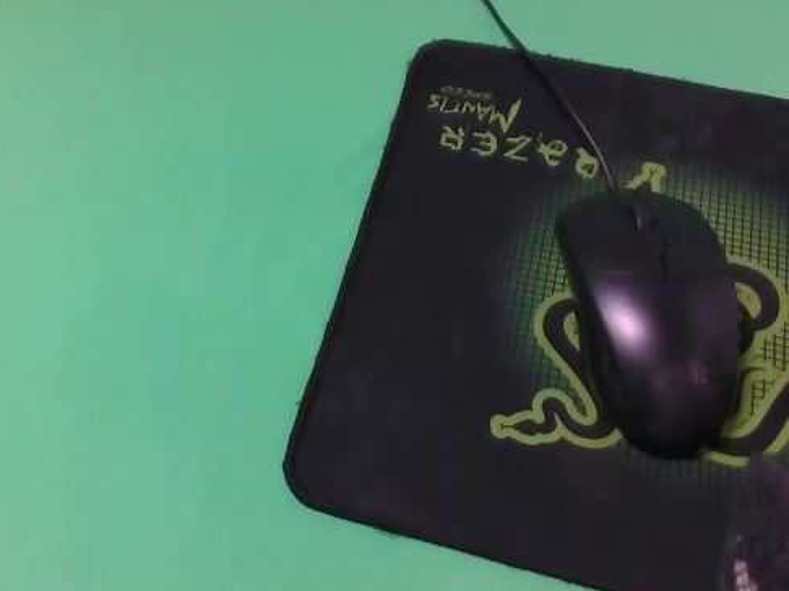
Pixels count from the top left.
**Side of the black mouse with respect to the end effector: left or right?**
right

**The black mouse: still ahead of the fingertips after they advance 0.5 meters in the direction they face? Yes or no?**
no

